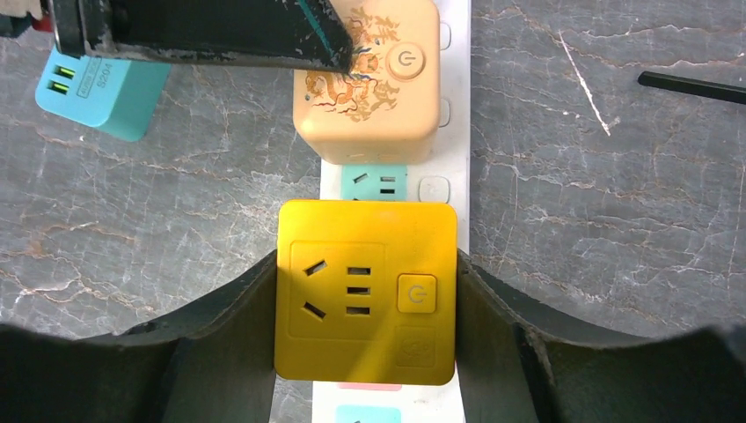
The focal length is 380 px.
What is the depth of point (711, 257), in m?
0.211
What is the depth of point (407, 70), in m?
0.139
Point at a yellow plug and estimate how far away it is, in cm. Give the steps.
Pixel: (366, 317)
Endpoints: (363, 382), (368, 202)
Size in the image = sqrt((368 - 363)**2 + (382 - 202)**2) = 180 px
Real size ~ 5.7 cm
Distance from the camera = focal length * real size / size in the image = 380 * 5.7 / 180 = 12.0 cm
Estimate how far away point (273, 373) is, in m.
0.120
